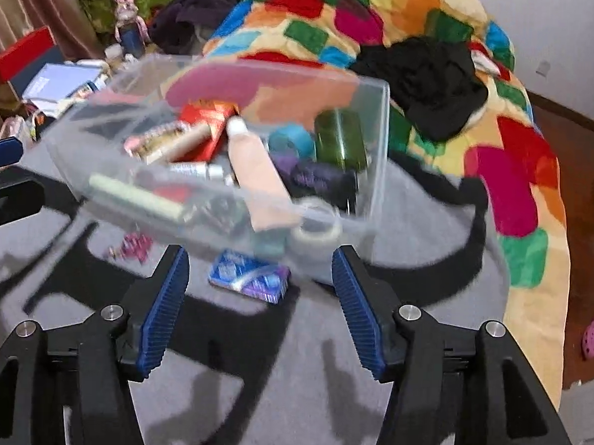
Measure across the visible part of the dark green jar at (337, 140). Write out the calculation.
Physical size ≈ 4.0 cm
Edges: (315, 142), (363, 139)
Apparent size = sqrt((363 - 315)^2 + (142 - 139)^2) = 48 px
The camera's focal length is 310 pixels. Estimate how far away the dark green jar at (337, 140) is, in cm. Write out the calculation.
Depth = focal length * physical size / apparent size = 310 * 4.0 / 48 = 25.8 cm
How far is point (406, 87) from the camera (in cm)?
52.6
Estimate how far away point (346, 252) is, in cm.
10.8
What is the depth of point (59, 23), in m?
1.398
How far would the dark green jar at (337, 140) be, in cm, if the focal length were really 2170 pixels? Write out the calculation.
Depth = focal length * physical size / apparent size = 2170 * 4.0 / 48 = 180.8 cm
